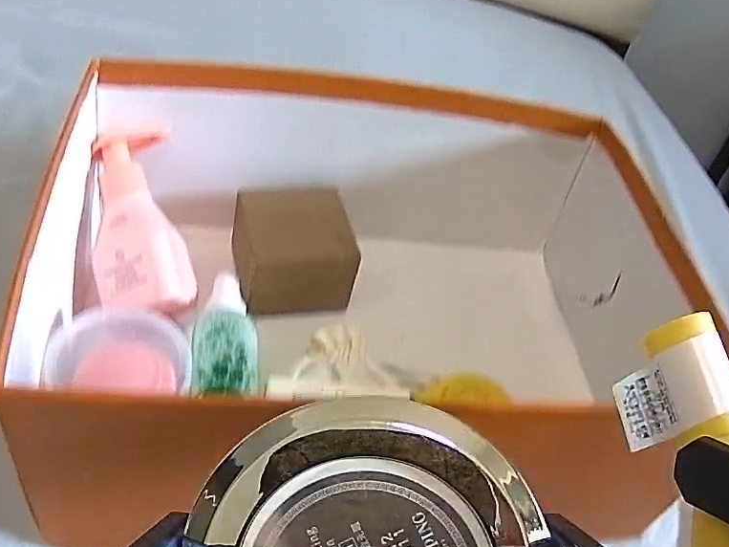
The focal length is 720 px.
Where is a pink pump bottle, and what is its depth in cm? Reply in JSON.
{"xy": [142, 268], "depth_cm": 32.9}
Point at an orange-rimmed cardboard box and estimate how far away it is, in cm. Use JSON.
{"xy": [520, 246], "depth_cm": 47.0}
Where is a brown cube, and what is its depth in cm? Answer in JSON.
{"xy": [291, 237], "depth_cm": 37.0}
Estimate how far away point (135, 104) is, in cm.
34.9
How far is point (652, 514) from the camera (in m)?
0.331
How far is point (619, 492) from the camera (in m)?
0.300
